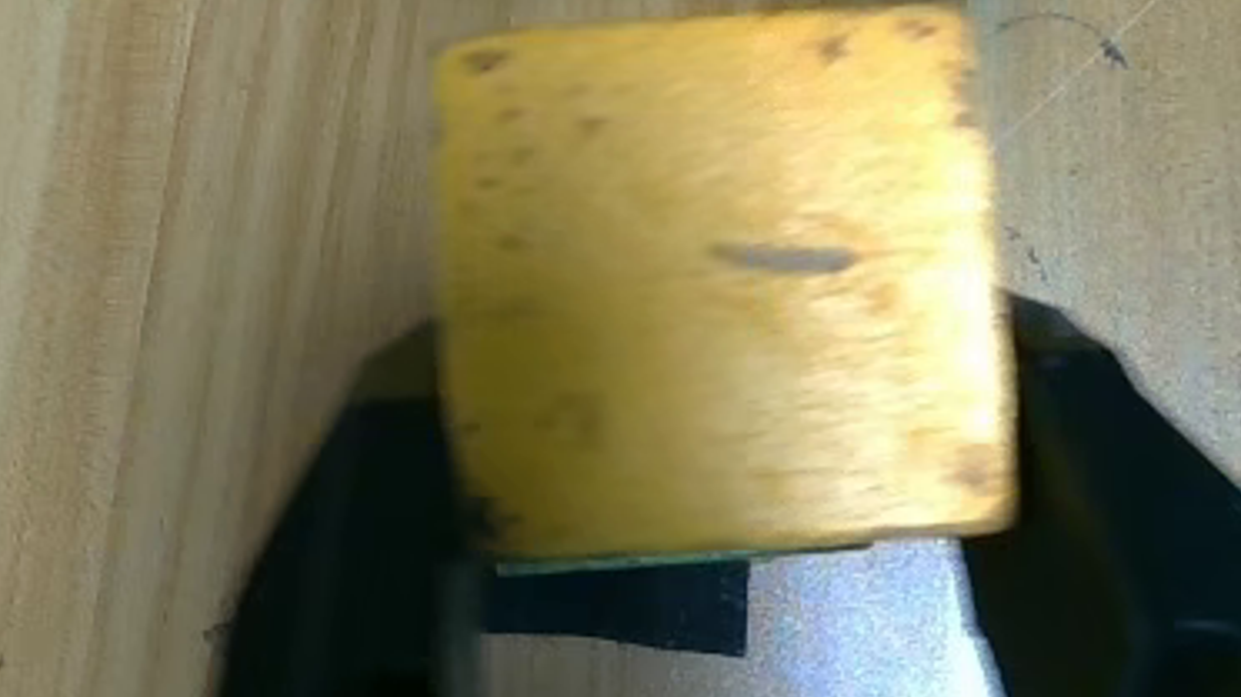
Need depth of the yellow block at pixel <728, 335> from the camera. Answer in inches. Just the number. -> 4.1
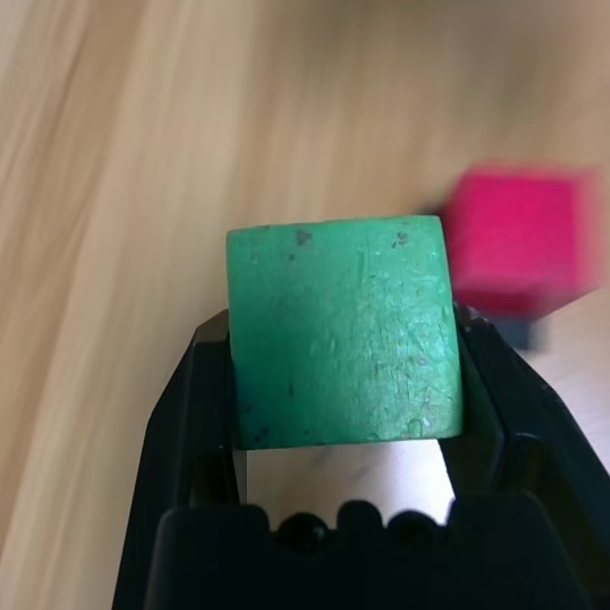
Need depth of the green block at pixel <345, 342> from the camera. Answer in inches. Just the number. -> 3.9
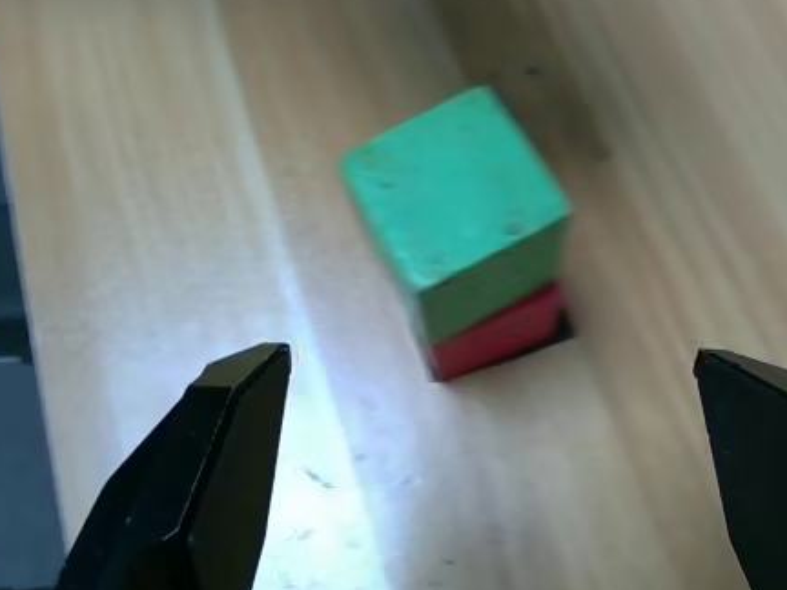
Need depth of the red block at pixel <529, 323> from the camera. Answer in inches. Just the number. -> 8.4
